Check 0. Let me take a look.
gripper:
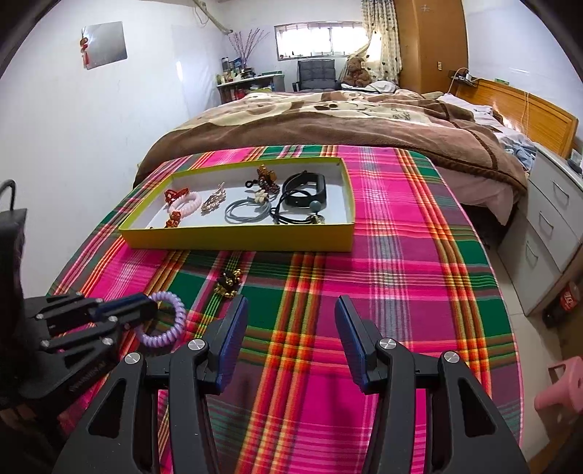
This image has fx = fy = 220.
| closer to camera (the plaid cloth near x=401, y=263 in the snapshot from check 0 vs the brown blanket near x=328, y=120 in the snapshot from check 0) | plaid cloth |
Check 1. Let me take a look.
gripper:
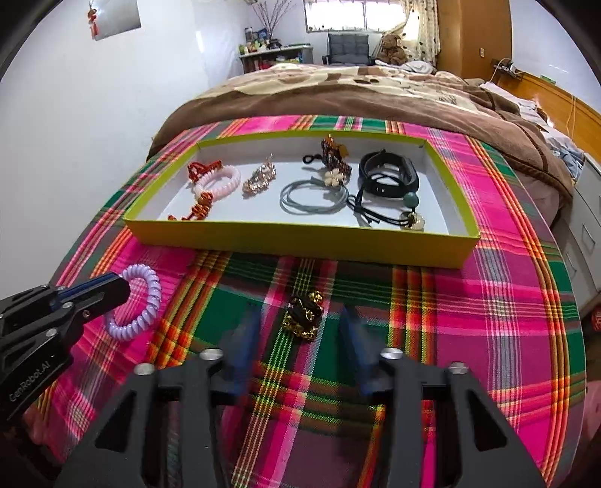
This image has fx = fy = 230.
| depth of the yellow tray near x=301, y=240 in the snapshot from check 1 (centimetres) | 14.2 |
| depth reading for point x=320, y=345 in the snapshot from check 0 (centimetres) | 14.5 |
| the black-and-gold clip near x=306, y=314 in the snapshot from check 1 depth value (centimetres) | 11.9 |
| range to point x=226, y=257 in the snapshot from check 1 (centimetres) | 16.5 |
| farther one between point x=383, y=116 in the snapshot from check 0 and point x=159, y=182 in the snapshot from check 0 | point x=383, y=116 in the snapshot from check 0 |
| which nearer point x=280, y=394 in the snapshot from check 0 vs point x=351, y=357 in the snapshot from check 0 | point x=351, y=357 in the snapshot from check 0 |
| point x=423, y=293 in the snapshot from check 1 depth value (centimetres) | 12.9 |
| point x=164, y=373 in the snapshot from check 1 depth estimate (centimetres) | 6.6 |
